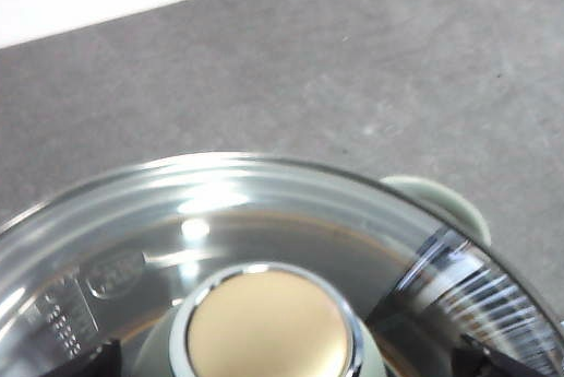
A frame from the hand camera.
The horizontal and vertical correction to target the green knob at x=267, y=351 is 0.5 centimeters to the left and 0.7 centimeters up.
